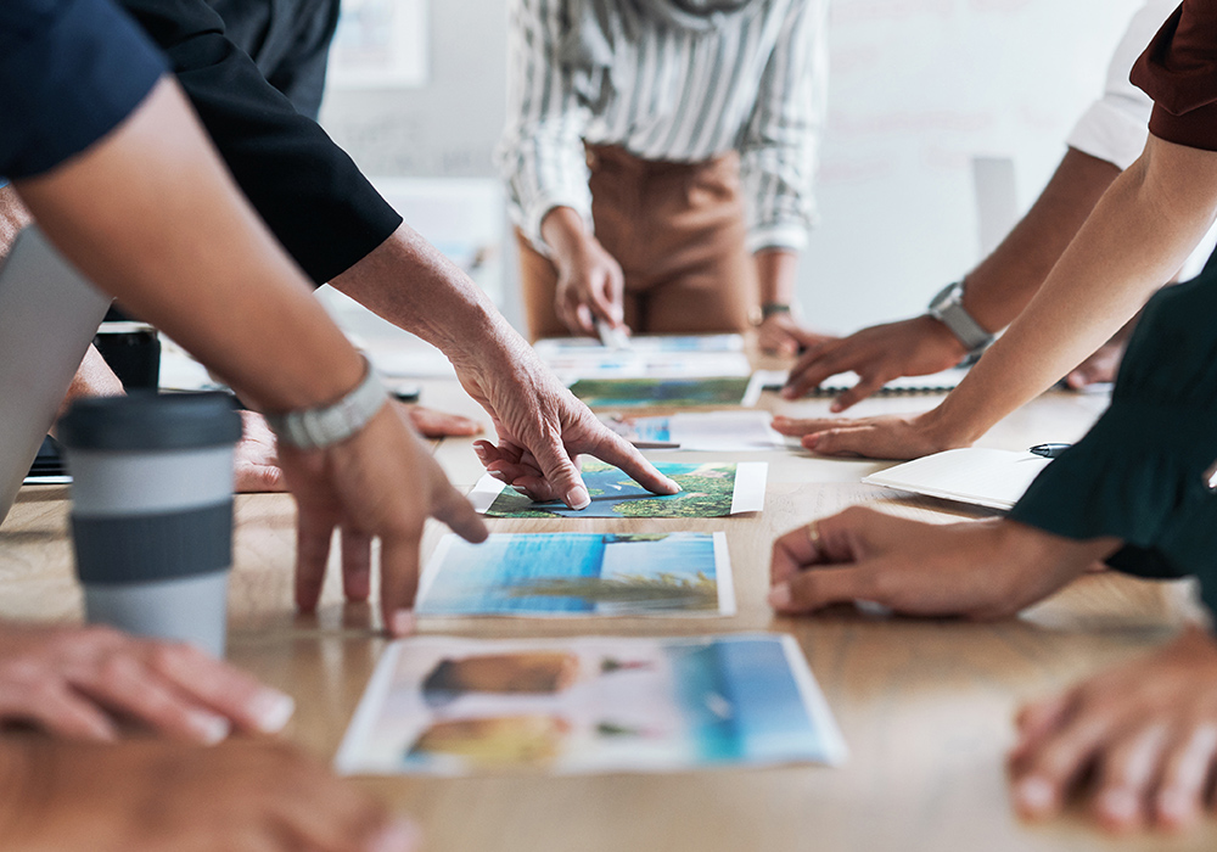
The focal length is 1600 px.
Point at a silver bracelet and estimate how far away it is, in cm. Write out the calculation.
Location: (331, 416)
Edges: (279, 439), (385, 392)
Span in the image = sqrt((385 - 279)**2 + (439 - 392)**2) = 116 px
Physical span ~ 6.3 cm
Distance from the camera = focal length * physical span / span in the image = 1600 * 6.3 / 116 = 86.9 cm
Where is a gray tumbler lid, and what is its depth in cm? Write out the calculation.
Location: (151, 422)
Edges: (61, 425), (239, 418)
Span in the image = sqrt((239 - 61)**2 + (425 - 418)**2) = 178 px
Physical span ~ 8.5 cm
Distance from the camera = focal length * physical span / span in the image = 1600 * 8.5 / 178 = 76.4 cm
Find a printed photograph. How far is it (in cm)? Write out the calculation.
Location: (589, 707)
Edges: (355, 715), (823, 700)
Span in the image = sqrt((823 - 355)**2 + (715 - 700)**2) = 468 px
Physical span ~ 22.8 cm
Distance from the camera = focal length * physical span / span in the image = 1600 * 22.8 / 468 = 77.9 cm
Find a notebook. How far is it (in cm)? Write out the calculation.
Location: (886, 391)
Edges: (764, 384), (966, 374)
Span in the image = sqrt((966 - 764)**2 + (384 - 374)**2) = 202 px
Physical span ~ 22.7 cm
Distance from the camera = focal length * physical span / span in the image = 1600 * 22.7 / 202 = 179.8 cm
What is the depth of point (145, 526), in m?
0.776
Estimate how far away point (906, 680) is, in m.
0.814
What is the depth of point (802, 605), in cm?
90.7
